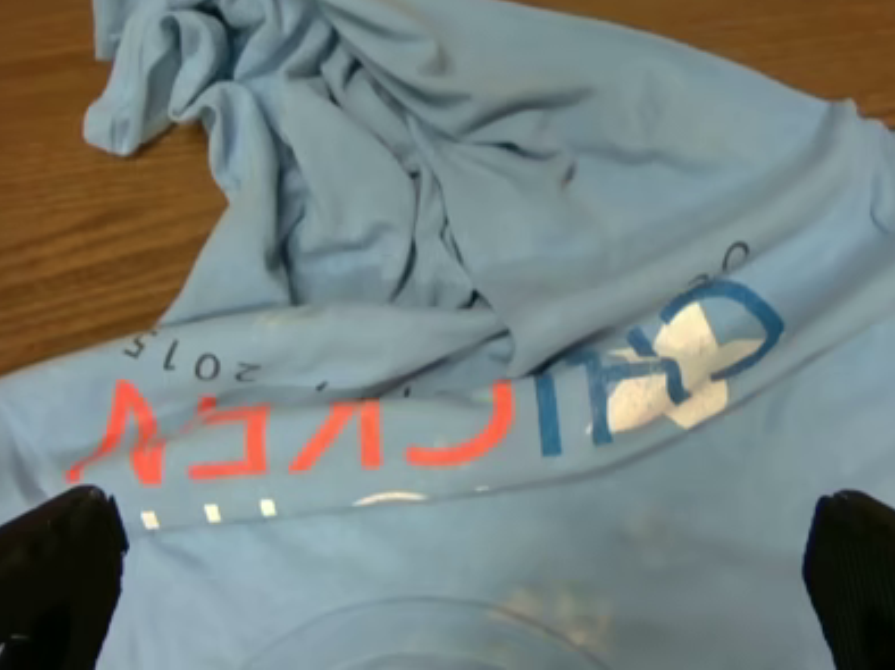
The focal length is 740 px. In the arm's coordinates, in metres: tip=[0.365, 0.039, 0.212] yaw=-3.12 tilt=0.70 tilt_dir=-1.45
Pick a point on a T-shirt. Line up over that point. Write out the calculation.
T-shirt: at (603, 305)
Where the gripper would land: (511, 483)
Gap right in the picture ≈ 0.041 m
Gap up in the picture ≈ 0.075 m
Picture right, in the arm's axes = (cos(yaw), sin(yaw)) = (cos(-3.12), sin(-3.12)) = (-1.000, -0.022)
Picture up, in the arm's axes = (-sin(yaw), cos(yaw)) = (0.022, -1.000)
Move = gap right × picture right + gap up × picture up = 0.041 × (-1.000, -0.022) + 0.075 × (0.022, -1.000) = (-0.039, -0.076) m
Target = tip + move = (0.365, 0.039) + (-0.039, -0.076) = (0.326, -0.037) m
Length of the move = √((-0.039)² + (-0.076)²) = 0.085 m
Lined up before the move (within 0.02 m)? 0.085 ≥ 0.02, so no
